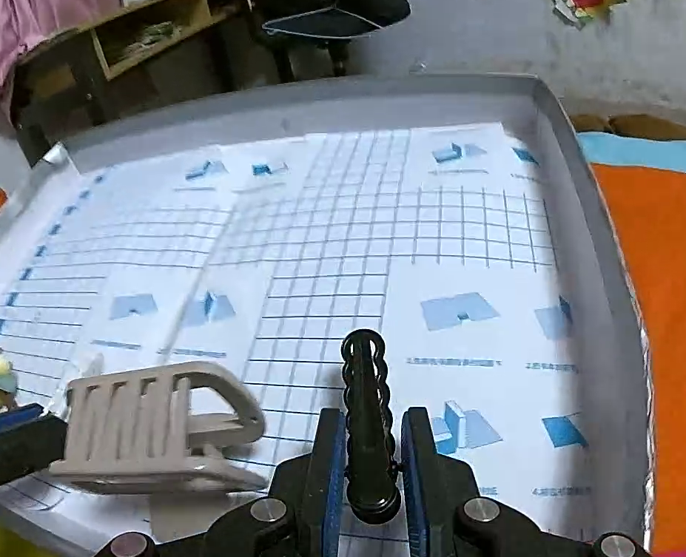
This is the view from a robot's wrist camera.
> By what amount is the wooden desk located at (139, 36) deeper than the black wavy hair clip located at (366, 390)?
0.846 m
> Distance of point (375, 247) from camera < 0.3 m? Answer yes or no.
yes
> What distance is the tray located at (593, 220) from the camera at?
0.153 m
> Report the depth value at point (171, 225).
0.230 m
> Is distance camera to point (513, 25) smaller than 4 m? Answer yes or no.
yes
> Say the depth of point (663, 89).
1.495 m
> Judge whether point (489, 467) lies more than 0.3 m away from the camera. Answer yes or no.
no
